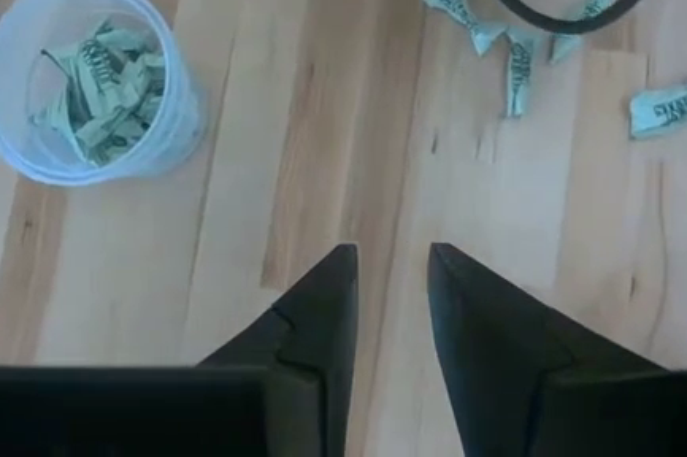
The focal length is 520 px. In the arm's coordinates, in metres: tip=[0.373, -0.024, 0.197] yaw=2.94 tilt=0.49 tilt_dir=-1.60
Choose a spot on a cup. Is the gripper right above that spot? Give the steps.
Cup: at (89, 76)
Spot straight below the gripper: (392, 247)
Offset right in the picture ≈ -0.163 m
Offset up in the picture ≈ 0.093 m
Picture right, in the arm's axes = (cos(yaw), sin(yaw)) = (cos(2.94), sin(2.94)) = (-0.980, 0.200)
Picture up, in the arm's axes = (-sin(yaw), cos(yaw)) = (-0.200, -0.980)
Move = offset right * picture right + offset up * picture up = -0.163 * (-0.980, 0.200) + 0.093 * (-0.200, -0.980) = (0.141, -0.124) m
New position = tip + move = (0.373, -0.024) + (0.141, -0.124) = (0.514, -0.148) m
Length of the move = sqrt(0.141^2 + (-0.124)^2) = 0.188 m
Lined up (within 0.02 m)? 0.188 >= 0.02, so no
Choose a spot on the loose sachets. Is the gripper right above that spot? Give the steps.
Loose sachets: at (518, 45)
Spot straight below the gripper: (392, 247)
Offset right in the picture ≈ 0.077 m
Offset up in the picture ≈ 0.122 m
Picture right, in the arm's axes = (cos(yaw), sin(yaw)) = (cos(2.94), sin(2.94)) = (-0.980, 0.200)
Picture up, in the arm's axes = (-sin(yaw), cos(yaw)) = (-0.200, -0.980)
Move = offset right * picture right + offset up * picture up = 0.077 * (-0.980, 0.200) + 0.122 * (-0.200, -0.980) = (-0.100, -0.104) m
New position = tip + move = (0.373, -0.024) + (-0.100, -0.104) = (0.273, -0.128) m
Length of the move = sqrt((-0.100)^2 + (-0.104)^2) = 0.144 m
Lined up (within 0.02 m)? 0.144 >= 0.02, so no
